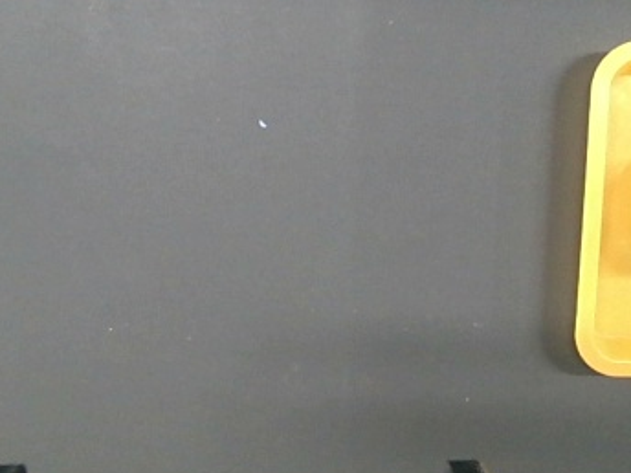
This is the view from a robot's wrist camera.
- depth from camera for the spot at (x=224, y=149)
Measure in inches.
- 22.8 inches or so.
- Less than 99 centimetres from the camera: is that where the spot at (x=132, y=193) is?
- yes
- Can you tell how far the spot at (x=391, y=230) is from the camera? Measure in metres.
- Its depth is about 0.592 metres.
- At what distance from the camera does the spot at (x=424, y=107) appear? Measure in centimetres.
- 57.8 centimetres or so.
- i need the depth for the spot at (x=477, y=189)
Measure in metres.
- Approximately 0.588 metres.
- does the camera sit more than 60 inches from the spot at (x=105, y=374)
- no
